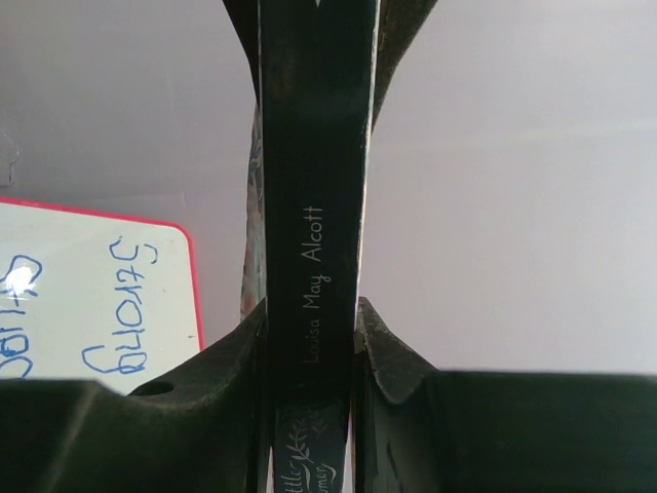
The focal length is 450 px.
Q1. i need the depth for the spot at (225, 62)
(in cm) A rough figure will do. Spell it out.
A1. Fifty-nine centimetres.

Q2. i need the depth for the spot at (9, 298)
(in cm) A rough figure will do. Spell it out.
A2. Forty centimetres.

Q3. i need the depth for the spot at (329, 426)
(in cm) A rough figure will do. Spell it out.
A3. Twelve centimetres.

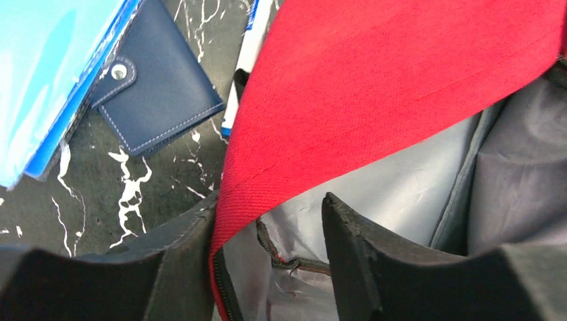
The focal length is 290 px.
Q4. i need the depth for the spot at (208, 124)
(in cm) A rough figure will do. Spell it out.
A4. Twenty-three centimetres.

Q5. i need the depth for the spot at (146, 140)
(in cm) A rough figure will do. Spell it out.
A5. Twenty centimetres.

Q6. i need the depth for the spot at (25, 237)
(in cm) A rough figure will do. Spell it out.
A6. Twenty centimetres.

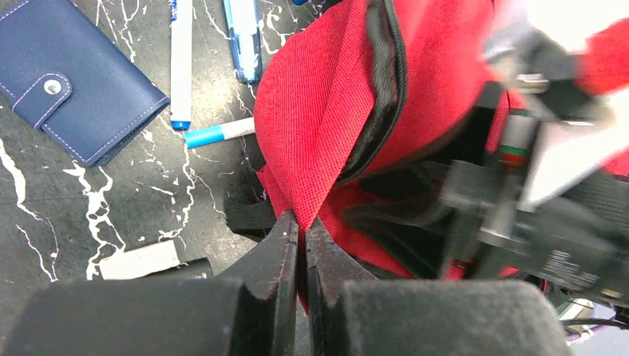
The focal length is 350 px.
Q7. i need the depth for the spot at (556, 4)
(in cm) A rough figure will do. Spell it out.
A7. Ten centimetres.

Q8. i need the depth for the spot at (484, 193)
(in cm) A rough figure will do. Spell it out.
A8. Fourteen centimetres.

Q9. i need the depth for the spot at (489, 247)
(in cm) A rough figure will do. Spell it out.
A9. Fifteen centimetres.

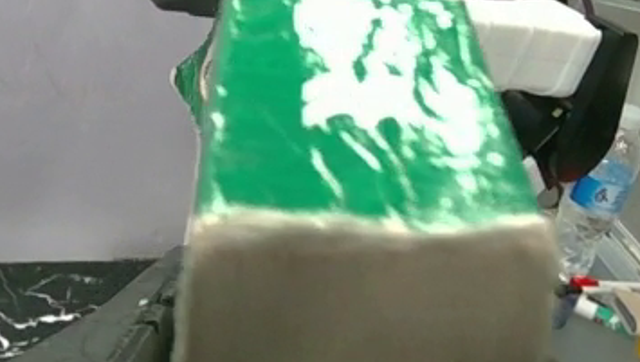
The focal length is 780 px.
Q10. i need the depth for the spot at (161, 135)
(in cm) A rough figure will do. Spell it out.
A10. Seventy-seven centimetres.

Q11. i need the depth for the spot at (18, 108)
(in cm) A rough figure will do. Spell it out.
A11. Seventy-one centimetres.

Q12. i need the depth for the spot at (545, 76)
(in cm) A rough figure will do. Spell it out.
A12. Fifty-two centimetres.

